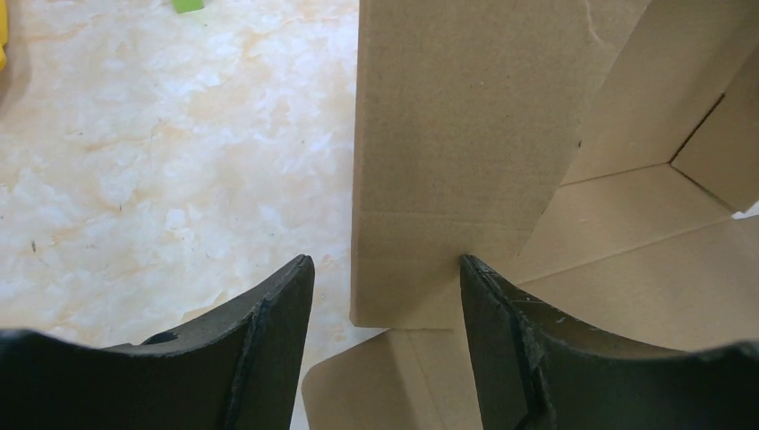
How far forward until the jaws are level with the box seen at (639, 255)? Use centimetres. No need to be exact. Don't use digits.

seven centimetres

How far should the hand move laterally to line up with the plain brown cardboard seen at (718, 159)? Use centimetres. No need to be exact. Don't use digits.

right: twenty-three centimetres

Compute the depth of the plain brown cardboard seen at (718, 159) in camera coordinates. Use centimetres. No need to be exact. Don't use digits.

twenty-seven centimetres

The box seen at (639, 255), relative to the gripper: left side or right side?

right

